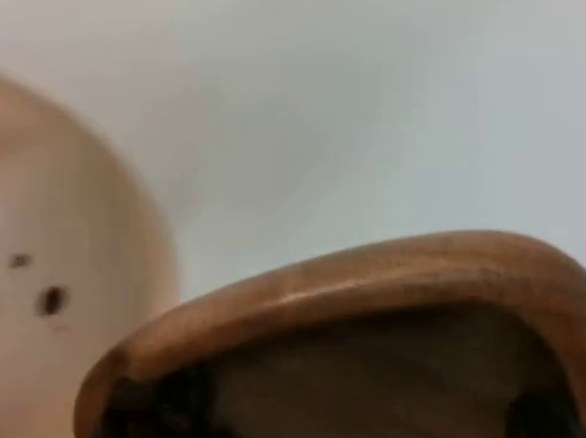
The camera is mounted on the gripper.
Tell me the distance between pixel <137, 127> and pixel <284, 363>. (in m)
~0.254 metres
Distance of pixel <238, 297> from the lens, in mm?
~117 millimetres
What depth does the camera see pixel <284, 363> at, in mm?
~134 millimetres
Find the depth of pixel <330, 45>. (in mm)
~403 millimetres
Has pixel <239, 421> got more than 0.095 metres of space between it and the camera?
Yes
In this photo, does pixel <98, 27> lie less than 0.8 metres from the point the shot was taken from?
Yes
